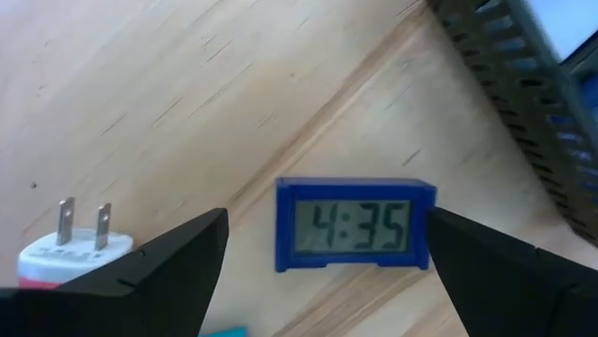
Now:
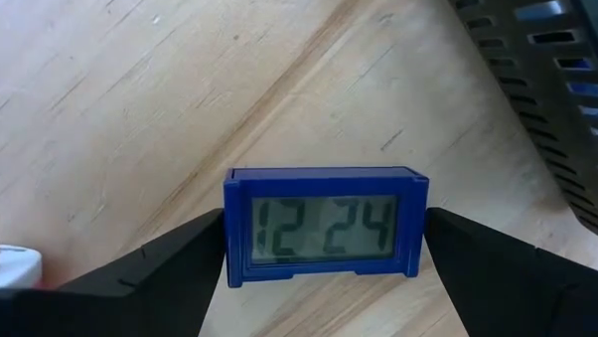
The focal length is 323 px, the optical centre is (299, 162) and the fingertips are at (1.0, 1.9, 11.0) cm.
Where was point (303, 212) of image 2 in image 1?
[335, 213]
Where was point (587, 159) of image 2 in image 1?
[566, 174]
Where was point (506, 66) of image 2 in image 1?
[502, 101]
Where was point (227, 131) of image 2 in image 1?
[282, 147]
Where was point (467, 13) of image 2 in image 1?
[471, 60]
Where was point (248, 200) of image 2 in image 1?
[293, 201]
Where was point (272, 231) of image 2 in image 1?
[311, 227]
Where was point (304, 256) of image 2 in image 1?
[336, 249]
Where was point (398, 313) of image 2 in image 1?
[416, 307]
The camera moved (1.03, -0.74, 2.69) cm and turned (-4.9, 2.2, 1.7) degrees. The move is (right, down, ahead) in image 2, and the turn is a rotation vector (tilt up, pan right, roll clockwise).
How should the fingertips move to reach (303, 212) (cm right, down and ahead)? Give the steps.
In image 1: (335, 213)
Lens distortion: small
Corrected for the turn = (335, 213) rotated by (4.9, -2.2, -1.7) degrees = (323, 184)
Disparity in y = 184 − 212 = -28 px
Pixels from centre = 184 − 162 = 22 px
Depth = (focal length × move down − pixels from centre × move ahead) ÷ disparity = (323 × (-0.74) − 22 × 2.69) ÷ (-28) = (-239.02 − 59.18) ÷ (-28) = -298.2 ÷ (-28) = 10.7 cm
Right of the camera = (x − centre x) × depth ÷ focal length = (303 − 299) × 10.7 ÷ 323 = 0.1 cm
Down from the camera = (y − centre y) × depth ÷ focal length = (212 − 162) × 10.7 ÷ 323 = 1.7 cm
Offset = (right, down, depth) − fingertips = (0.1, 1.7, 10.7) − (1.0, 1.9, 11.0) = (-0.9, -0.2, -0.3) cm
Is that point where the fingertips would close? yes
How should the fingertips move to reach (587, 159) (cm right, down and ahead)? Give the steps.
In image 1: (566, 174)
Lens distortion: small
Corrected for the turn = (566, 174) rotated by (4.9, -2.2, -1.7) degrees = (546, 139)
Disparity in x = 546 − 587 = -41 px
Pixels from centre = 546 − 299 = 247 px
Depth = (focal length × move right − pixels from centre × move ahead) ÷ disparity = (323 × 1.03 − 247 × 2.69) ÷ (-41) = (332.69 − 664.43) ÷ (-41) = -331.74 ÷ (-41) = 8.1 cm
Right of the camera = (x − centre x) × depth ÷ focal length = (587 − 299) × 8.1 ÷ 323 = 7.2 cm
Down from the camera = (y − centre y) × depth ÷ focal length = (159 − 162) × 8.1 ÷ 323 = -0.1 cm
Offset = (right, down, depth) − fingertips = (7.2, -0.1, 8.1) − (1.0, 1.9, 11.0) = (6.2, -2.0, -2.9) cm
Is that point where the fingertips would close? no
